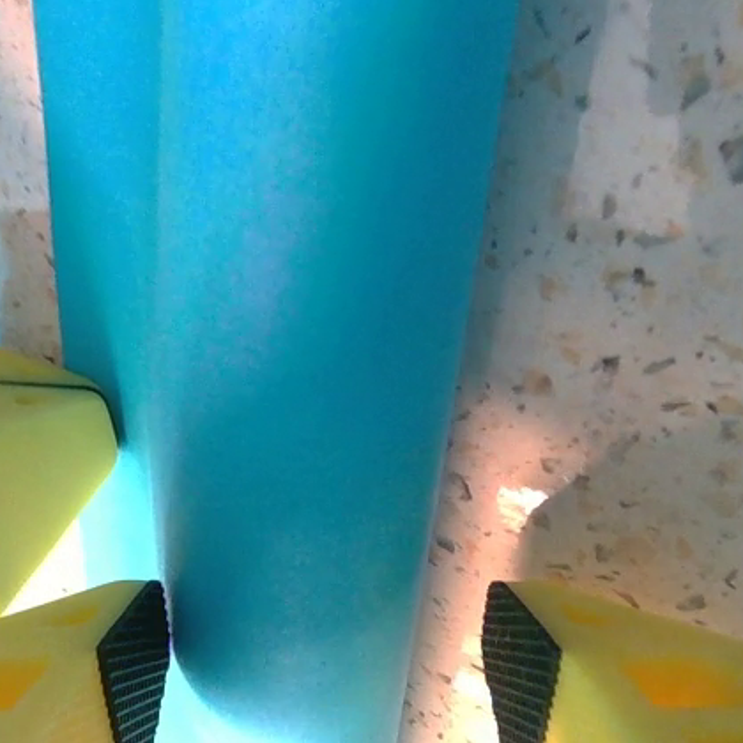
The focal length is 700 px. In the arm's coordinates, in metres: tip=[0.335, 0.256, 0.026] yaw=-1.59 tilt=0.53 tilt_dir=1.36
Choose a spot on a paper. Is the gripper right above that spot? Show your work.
Paper: at (296, 280)
Where the gripper would land: (326, 614)
Error right in the picture ~ 0.001 m
Error up in the picture ~ 0.048 m
Picture right, in the arm's axes = (cos(yaw), sin(yaw)) = (cos(-1.59), sin(-1.59)) = (-0.019, -1.000)
Picture up, in the arm's axes = (-sin(yaw), cos(yaw)) = (1.000, -0.019)
Move = error right * picture right + error up * picture up = 0.001 * (-0.019, -1.000) + 0.048 * (1.000, -0.019) = (0.048, -0.002) m
New position = tip + move = (0.335, 0.256) + (0.048, -0.002) = (0.383, 0.254) m
Distance to move = sqrt(0.048**2 + (-0.002)**2) = 0.048 m
Lined up (within 0.02 m)? 0.048 >= 0.02, so no
